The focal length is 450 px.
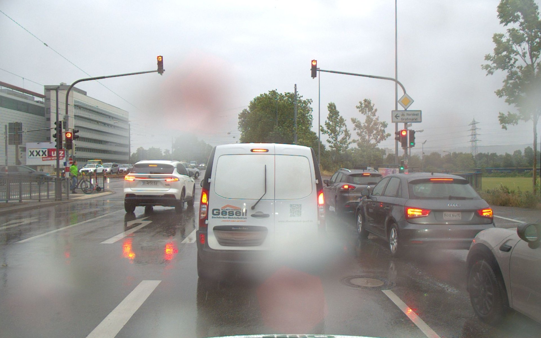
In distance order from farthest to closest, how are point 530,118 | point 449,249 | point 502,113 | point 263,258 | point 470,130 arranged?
point 470,130, point 502,113, point 530,118, point 449,249, point 263,258

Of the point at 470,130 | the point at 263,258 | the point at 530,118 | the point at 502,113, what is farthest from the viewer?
the point at 470,130

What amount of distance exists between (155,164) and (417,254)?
951 cm

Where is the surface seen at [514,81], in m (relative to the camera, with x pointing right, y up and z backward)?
(9.06, 3.05, -17.20)

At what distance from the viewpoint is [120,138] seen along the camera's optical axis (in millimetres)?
13941

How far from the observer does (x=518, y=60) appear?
16.9 m

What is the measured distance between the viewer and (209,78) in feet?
18.7

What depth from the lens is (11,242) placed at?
49.8 feet

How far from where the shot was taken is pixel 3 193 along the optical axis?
1478cm

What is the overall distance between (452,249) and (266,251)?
10.9 feet

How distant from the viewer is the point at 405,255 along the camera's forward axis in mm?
7409

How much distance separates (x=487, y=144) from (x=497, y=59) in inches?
227

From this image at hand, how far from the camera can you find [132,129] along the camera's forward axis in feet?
46.0

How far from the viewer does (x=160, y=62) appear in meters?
22.6

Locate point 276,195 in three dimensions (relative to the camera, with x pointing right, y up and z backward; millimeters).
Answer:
(23, -348, -5748)

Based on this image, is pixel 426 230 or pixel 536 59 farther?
pixel 536 59

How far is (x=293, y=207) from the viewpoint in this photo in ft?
19.0

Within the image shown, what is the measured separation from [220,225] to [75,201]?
50.7 ft

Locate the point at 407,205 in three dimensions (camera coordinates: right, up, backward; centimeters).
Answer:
(216, -62, -745)

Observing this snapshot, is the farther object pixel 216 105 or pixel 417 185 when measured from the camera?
pixel 417 185

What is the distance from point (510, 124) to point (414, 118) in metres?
5.89

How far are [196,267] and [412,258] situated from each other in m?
3.61

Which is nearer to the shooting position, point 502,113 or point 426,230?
point 426,230
